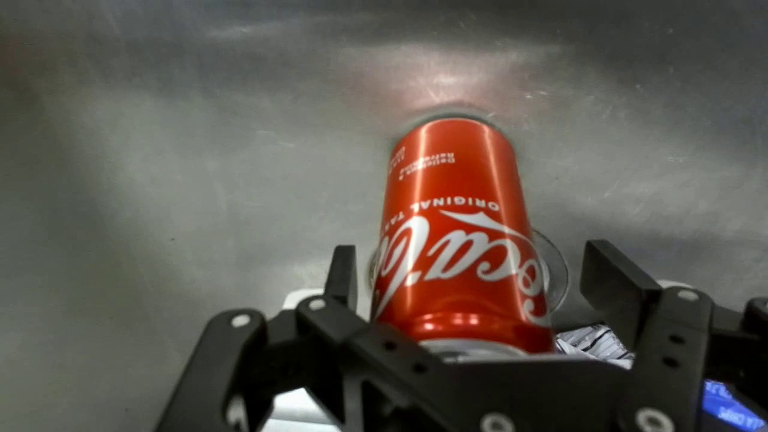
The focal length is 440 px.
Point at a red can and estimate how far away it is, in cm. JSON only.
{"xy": [457, 267], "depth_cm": 12.6}
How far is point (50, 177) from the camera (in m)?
0.161
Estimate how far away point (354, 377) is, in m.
0.093
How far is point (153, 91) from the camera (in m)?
0.178
